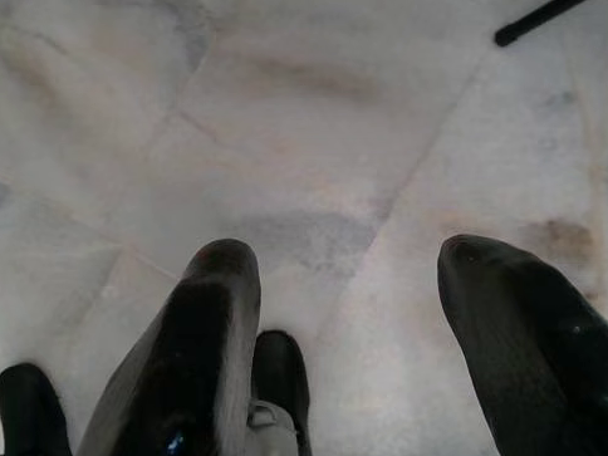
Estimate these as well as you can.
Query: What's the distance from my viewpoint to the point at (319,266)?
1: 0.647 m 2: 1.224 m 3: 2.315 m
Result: 1
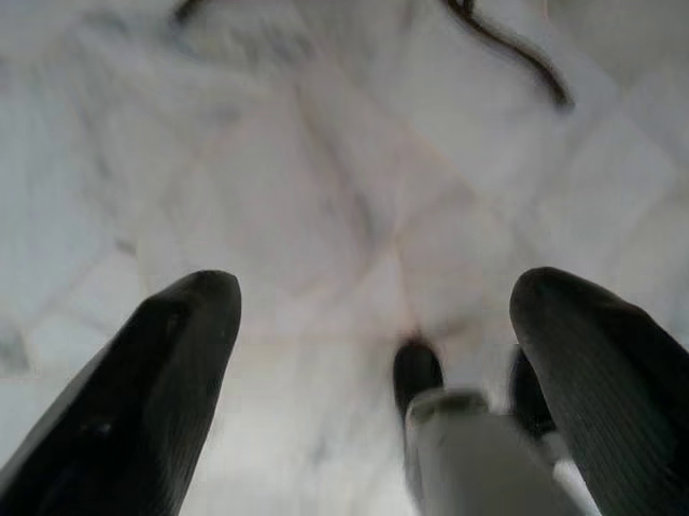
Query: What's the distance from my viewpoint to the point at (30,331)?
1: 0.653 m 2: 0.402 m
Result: 1
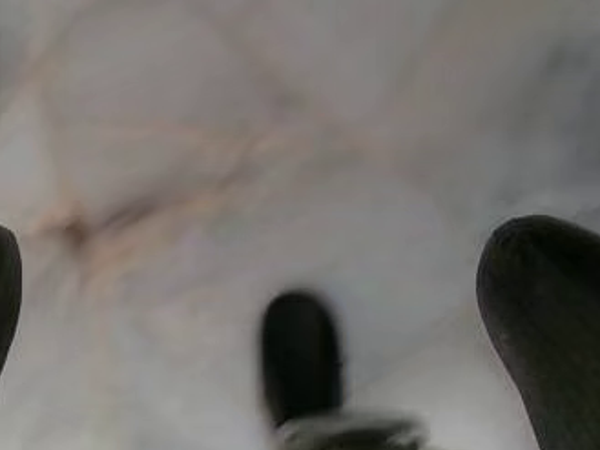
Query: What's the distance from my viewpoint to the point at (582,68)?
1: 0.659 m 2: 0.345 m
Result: 1
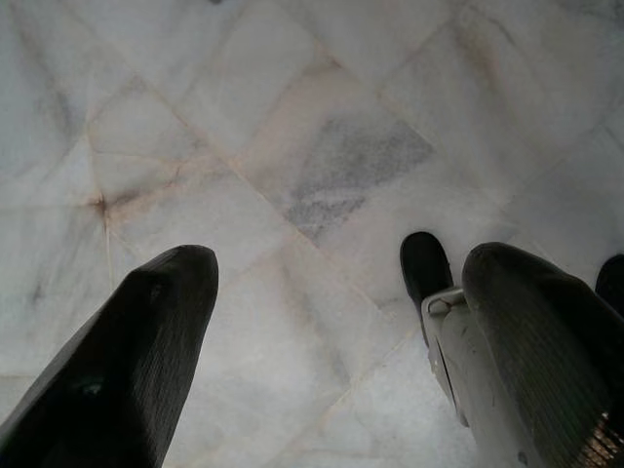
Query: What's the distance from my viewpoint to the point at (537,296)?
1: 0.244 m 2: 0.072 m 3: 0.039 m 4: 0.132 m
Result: 2
